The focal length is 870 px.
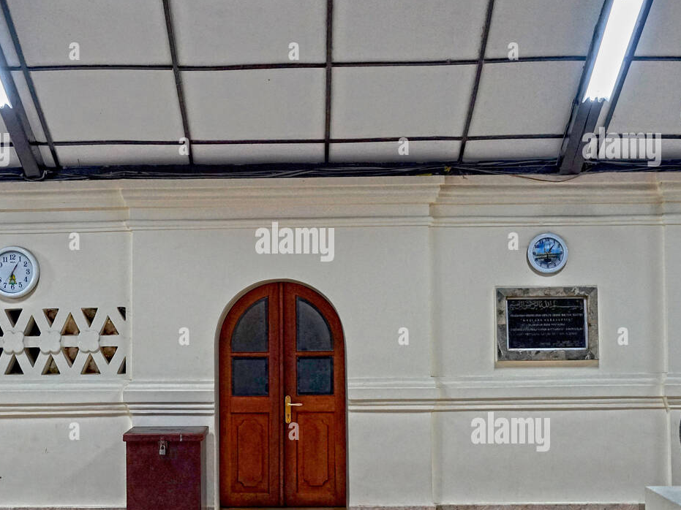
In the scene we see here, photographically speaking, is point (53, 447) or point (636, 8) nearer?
point (636, 8)

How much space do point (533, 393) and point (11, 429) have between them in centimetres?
479

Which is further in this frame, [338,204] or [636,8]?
[338,204]

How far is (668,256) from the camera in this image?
27.0 ft

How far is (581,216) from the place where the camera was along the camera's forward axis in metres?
8.24

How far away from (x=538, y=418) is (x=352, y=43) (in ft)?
12.4

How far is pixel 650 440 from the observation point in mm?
8085

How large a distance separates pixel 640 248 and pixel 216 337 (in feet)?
13.2

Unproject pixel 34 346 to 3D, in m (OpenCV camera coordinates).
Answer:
(-2.84, 0.85, 7.95)

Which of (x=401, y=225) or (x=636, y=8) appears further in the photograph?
(x=401, y=225)

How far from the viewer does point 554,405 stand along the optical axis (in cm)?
806

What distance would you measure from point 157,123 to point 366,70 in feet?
6.07

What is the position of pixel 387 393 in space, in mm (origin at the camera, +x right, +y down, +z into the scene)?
(422, 1254, 7915)

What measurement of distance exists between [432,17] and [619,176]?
2.66m

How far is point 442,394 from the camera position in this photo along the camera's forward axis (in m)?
8.00

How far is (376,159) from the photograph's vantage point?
797cm

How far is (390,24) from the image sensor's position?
663 centimetres

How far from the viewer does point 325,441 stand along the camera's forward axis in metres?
8.27

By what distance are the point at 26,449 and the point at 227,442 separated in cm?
185

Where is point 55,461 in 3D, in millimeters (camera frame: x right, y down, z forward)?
(-2611, 1892, 7846)

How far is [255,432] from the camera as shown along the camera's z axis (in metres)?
8.23
